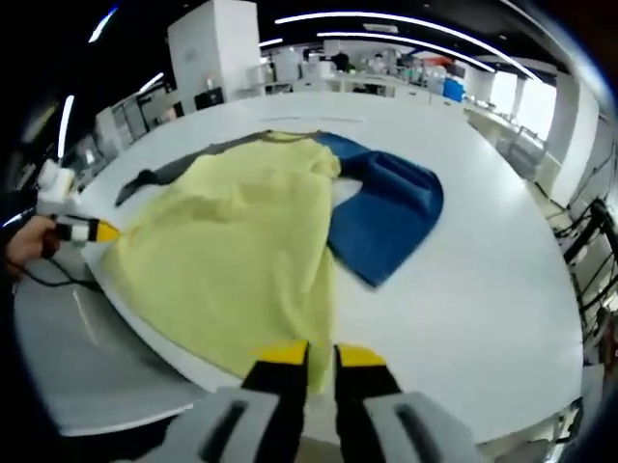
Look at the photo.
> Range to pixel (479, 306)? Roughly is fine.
5in
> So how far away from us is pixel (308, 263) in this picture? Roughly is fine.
7in
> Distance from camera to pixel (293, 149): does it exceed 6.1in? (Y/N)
Y
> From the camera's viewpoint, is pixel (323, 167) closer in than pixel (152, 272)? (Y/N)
N
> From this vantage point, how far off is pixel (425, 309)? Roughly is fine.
6in
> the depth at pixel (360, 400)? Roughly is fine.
2in
